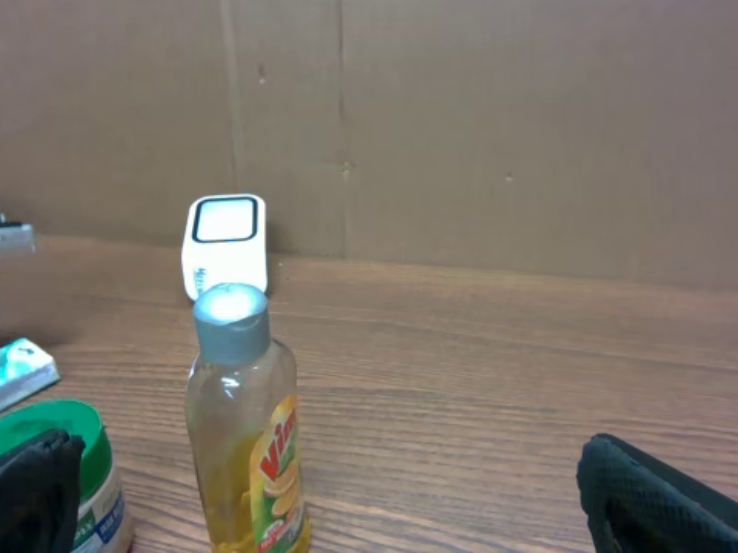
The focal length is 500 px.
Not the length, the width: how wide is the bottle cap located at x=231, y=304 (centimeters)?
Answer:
It measures about 2.9 cm.
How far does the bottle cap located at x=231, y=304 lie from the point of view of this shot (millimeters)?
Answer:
Roughly 206 mm.
